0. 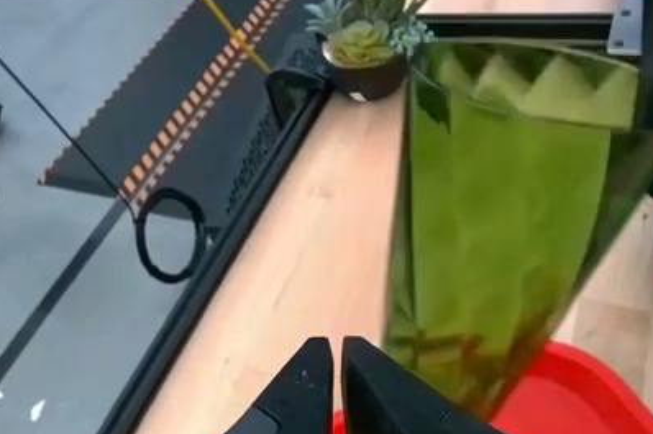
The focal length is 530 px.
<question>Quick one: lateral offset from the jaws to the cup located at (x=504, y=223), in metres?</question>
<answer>right: 0.058m</answer>
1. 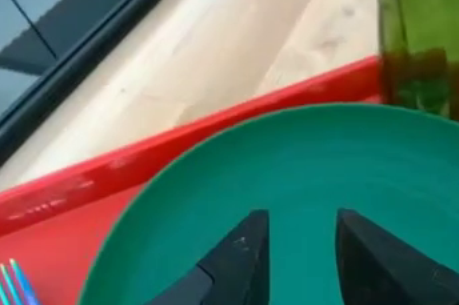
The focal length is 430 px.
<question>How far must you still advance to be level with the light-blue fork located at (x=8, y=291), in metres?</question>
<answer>0.116m</answer>
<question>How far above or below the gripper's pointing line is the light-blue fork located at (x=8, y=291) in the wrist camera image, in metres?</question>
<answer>down: 0.104m</answer>
